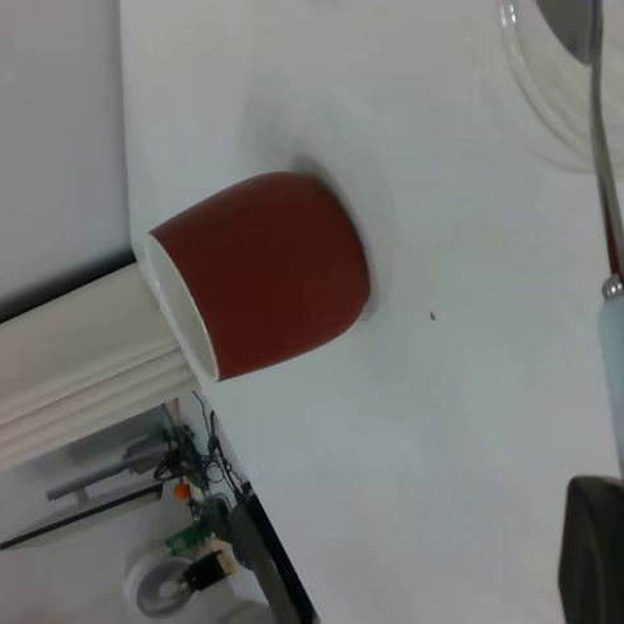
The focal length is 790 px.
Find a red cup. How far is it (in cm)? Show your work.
Location: (259, 269)
Edges: (221, 193), (299, 353)
Span in pixels = √((299 − 221)² + (353 − 193)²) = 178 px
Physical span ≈ 8.8 cm
Depth = focal length × physical span / span in pixels = 790 × 8.8 / 178 = 39.1 cm
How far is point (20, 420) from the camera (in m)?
0.945
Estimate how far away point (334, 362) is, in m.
0.500
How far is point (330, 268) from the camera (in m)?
0.376
